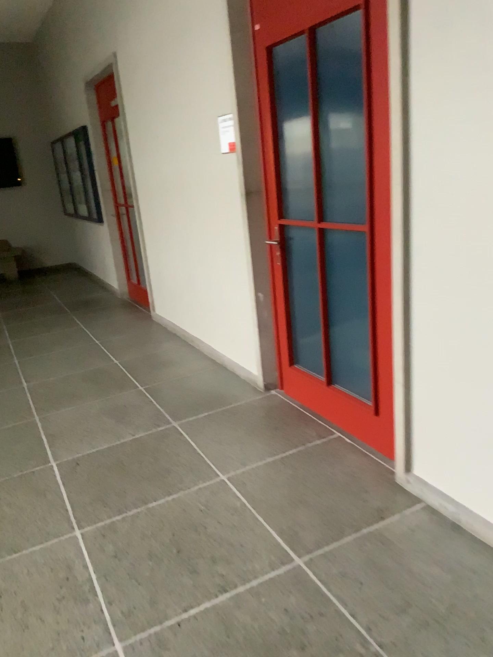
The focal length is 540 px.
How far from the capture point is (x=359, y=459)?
2631mm

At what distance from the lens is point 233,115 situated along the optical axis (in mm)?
3125

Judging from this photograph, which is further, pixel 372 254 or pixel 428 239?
pixel 372 254

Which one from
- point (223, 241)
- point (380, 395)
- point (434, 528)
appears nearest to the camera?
point (434, 528)

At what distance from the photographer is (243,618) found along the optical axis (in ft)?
5.90

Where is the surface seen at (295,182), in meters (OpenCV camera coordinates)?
(0.35, -0.98, 3.84)

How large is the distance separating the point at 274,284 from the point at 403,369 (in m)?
1.18

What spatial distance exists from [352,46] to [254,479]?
10.2 feet

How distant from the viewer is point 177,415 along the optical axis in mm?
3287

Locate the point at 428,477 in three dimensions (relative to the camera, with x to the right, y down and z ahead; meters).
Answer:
(0.77, 0.66, 2.28)

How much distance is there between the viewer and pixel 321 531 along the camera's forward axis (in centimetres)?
217

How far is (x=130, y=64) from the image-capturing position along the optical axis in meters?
4.60

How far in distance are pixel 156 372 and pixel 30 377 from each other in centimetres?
100

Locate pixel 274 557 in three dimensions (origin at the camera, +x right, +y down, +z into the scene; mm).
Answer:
(111, 893, 2059)

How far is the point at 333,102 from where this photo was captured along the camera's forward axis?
13.1ft

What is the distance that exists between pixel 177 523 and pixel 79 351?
2662 millimetres

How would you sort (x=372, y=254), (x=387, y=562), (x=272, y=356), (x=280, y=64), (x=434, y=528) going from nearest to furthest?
(x=387, y=562), (x=434, y=528), (x=372, y=254), (x=272, y=356), (x=280, y=64)

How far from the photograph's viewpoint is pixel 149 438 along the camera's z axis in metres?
3.04

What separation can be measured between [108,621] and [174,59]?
3395mm

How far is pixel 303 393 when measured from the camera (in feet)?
10.5

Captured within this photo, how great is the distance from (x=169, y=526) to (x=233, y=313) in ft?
5.65

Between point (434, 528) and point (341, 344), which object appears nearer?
point (434, 528)

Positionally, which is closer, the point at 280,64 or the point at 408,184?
the point at 408,184
